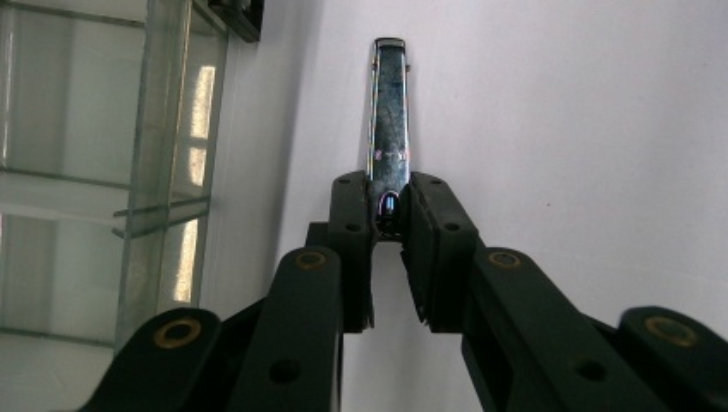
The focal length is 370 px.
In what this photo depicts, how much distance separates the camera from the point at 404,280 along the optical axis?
0.365ft

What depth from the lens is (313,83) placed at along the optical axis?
0.105 metres

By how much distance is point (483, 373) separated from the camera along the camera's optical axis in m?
0.070

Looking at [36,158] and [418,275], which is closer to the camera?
[418,275]

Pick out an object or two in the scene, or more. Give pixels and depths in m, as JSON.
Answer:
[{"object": "small shiny metal strip", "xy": [388, 103], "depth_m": 0.090}]

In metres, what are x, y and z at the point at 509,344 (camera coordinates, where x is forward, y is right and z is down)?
(0.058, 0.022, 0.021)

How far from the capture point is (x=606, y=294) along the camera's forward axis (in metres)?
0.112

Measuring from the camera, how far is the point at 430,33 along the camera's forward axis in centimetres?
10.4

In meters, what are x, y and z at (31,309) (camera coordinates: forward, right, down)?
(0.112, -0.101, 0.031)

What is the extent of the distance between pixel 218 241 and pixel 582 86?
115mm

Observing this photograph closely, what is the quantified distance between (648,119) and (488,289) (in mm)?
83

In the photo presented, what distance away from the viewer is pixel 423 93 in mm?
106

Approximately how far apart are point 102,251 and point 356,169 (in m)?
0.080

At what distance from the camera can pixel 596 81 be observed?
0.347ft

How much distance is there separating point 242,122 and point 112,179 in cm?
4.2

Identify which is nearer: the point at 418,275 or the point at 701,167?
the point at 418,275

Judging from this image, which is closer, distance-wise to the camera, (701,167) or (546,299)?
(546,299)

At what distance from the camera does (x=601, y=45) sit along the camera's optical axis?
10.5 centimetres
